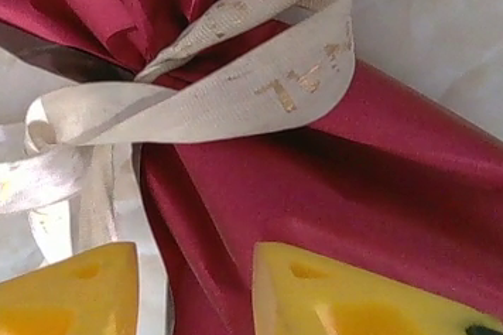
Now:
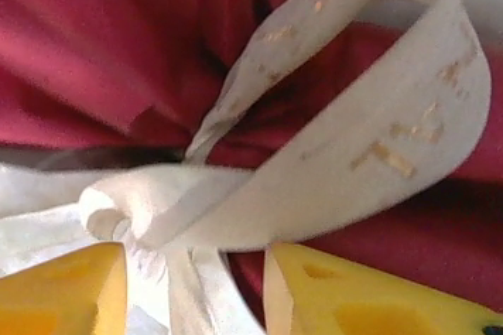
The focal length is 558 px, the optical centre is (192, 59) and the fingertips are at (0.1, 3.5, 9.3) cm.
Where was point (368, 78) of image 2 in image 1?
[284, 35]
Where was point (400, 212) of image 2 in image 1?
[277, 143]
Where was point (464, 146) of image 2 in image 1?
[328, 102]
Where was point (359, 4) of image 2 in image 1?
[291, 0]
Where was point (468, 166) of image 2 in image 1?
[326, 121]
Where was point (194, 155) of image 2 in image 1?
[142, 78]
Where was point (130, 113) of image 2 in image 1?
[113, 29]
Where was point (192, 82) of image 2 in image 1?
[162, 24]
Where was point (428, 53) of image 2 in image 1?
[324, 31]
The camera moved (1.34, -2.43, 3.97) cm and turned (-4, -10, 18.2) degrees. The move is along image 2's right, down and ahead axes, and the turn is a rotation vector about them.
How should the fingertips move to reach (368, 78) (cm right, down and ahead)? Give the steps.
In image 1: (284, 35)
Lens distortion: small
Without the rotation = (284, 35) rotated by (4, 10, -18.2) degrees = (368, -51)
Parallax in y = -51 − 78 = -129 px
Pixels from centre = -51 − 59 = -110 px
Depth = (focal length × move down − pixels from centre × move ahead) / parallax = (558 × (-2.43) − (-110) × 3.97) / (-129) = (-1355.94 − (-436.7)) / (-129) = -919.24 / (-129) = 7.1 cm
Right of the camera = (x − centre x) × depth / focal length = (368 − 192) × 7.1 / 558 = 2.2 cm
Down from the camera = (y − centre y) × depth / focal length = (78 − 59) × 7.1 / 558 = 0.2 cm
Offset = (right, down, depth) − fingertips = (2.2, 0.2, 7.1) − (0.1, 3.5, 9.3) = (2.1, -3.3, -2.2) cm
Would closing now pinch that exact spot? no
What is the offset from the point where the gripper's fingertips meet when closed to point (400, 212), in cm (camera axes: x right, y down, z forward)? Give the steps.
In image 1: (277, 143)
Lens distortion: small
Without the rotation = (277, 143) rotated by (4, 10, -18.2) degrees = (395, 59)
Parallax in y = 59 − 212 = -153 px
Pixels from centre = 59 − 59 = 0 px
Depth = (focal length × move down − pixels from centre × move ahead) / parallax = (558 × (-2.43) − 0 × 3.97) / (-153) = (-1355.94 − 0) / (-153) = -1355.94 / (-153) = 8.9 cm
Right of the camera = (x − centre x) × depth / focal length = (400 − 192) × 8.9 / 558 = 3.3 cm
Down from the camera = (y − centre y) × depth / focal length = (212 − 59) × 8.9 / 558 = 2.4 cm
Offset = (right, down, depth) − fingertips = (3.3, 2.4, 8.9) − (0.1, 3.5, 9.3) = (3.2, -1.1, -0.4) cm
Would closing now pinch that exact spot? maybe
